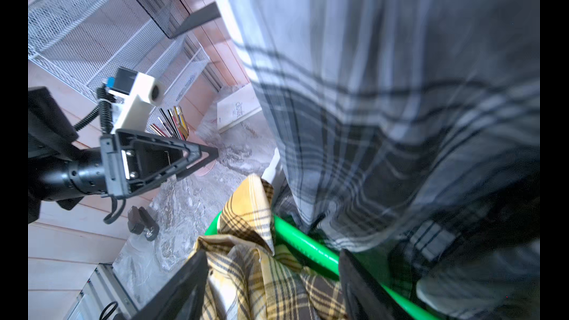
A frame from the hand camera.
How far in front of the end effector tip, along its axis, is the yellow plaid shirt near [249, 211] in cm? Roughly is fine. 15
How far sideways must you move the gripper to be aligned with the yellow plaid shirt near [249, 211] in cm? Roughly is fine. left by 4
